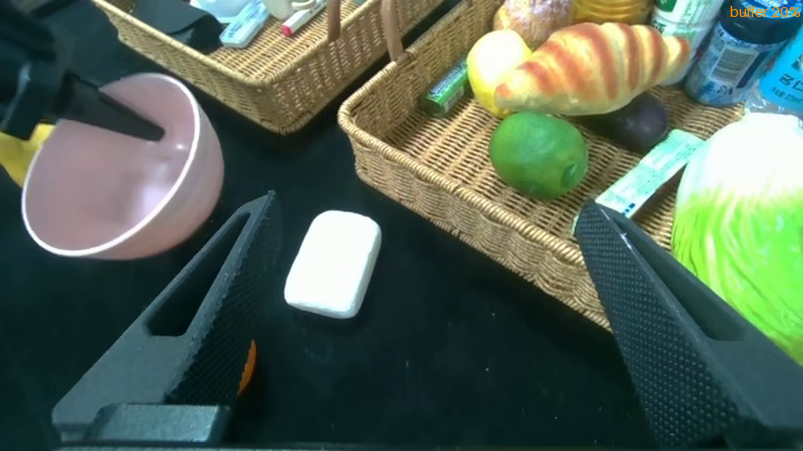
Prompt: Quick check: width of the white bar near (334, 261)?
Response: 0.063 metres.

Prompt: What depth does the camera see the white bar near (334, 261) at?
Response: 0.322 metres.

